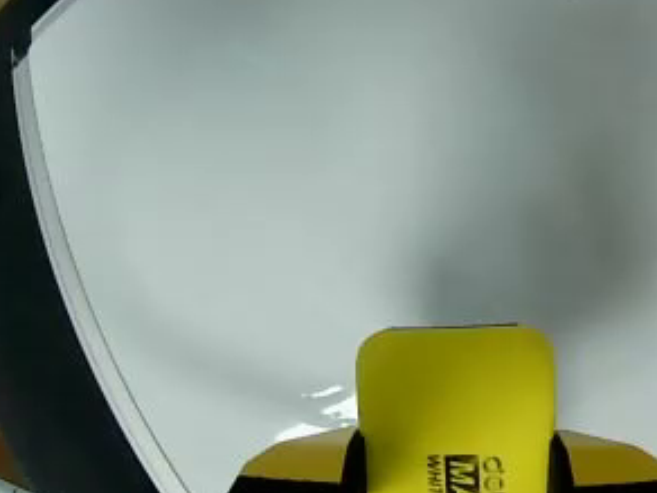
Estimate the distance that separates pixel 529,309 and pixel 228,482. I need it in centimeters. Somewhere around 15.7 centimeters.
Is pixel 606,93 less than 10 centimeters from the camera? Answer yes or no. No.
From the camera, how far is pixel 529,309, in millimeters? Its depth is about 172 millimeters.
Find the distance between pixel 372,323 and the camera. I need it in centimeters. Roughly 18.8 centimeters from the viewpoint.
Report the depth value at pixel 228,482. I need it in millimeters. Pixel 228,482 sits about 201 millimeters away.
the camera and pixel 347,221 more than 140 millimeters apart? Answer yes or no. Yes.
